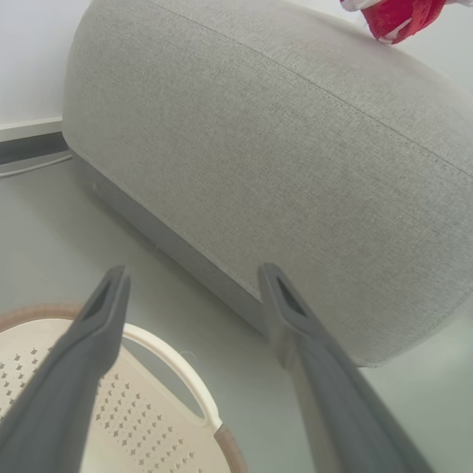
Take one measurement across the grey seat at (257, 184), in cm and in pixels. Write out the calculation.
Actual size: about 35.9 cm
Opposite edges: (187, 270), (376, 41)
Size in the image = sqrt((376 - 187)^2 + (270 - 41)^2) = 297 px
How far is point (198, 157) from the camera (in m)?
0.358
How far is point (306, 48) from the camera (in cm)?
31.2
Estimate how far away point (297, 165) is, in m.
0.301
